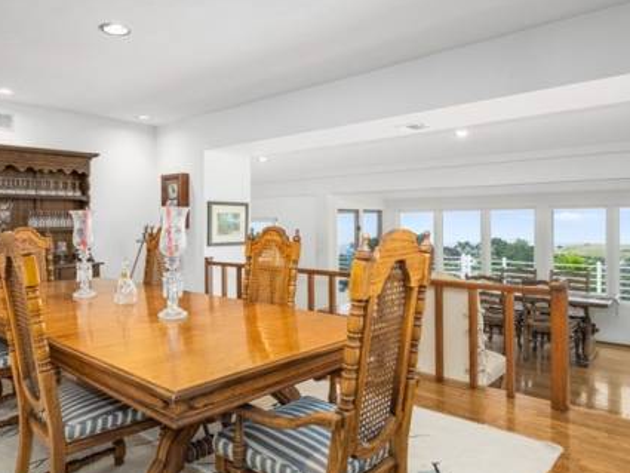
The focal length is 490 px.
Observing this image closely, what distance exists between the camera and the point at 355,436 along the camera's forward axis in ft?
4.78

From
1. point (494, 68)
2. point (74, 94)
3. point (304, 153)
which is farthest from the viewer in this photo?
point (304, 153)

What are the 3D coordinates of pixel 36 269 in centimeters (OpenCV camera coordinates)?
(-99, 11, 162)

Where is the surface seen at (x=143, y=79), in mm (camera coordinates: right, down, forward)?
(-1462, -1326, 3934)

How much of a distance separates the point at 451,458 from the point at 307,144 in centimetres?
317

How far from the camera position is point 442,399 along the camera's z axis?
3439 mm

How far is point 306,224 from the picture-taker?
9.81 meters

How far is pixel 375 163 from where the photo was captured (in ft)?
26.8

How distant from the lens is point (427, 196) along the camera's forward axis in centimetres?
975

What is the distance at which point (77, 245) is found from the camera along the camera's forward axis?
309 cm

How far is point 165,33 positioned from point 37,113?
2700mm

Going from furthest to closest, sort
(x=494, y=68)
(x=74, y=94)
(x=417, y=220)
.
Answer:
(x=417, y=220) → (x=74, y=94) → (x=494, y=68)

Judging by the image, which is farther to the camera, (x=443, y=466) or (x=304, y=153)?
(x=304, y=153)

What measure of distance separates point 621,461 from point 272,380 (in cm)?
205

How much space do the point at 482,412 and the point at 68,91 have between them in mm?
4215

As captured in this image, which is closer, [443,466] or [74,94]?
[443,466]

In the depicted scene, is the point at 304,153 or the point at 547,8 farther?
the point at 304,153

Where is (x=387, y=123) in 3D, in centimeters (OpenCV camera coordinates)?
(56, -92, 406)

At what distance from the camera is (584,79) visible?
306 cm

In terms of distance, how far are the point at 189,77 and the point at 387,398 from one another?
320cm

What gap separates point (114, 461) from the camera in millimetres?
2385

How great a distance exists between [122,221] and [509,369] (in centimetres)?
430

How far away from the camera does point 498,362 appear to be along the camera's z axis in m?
5.12
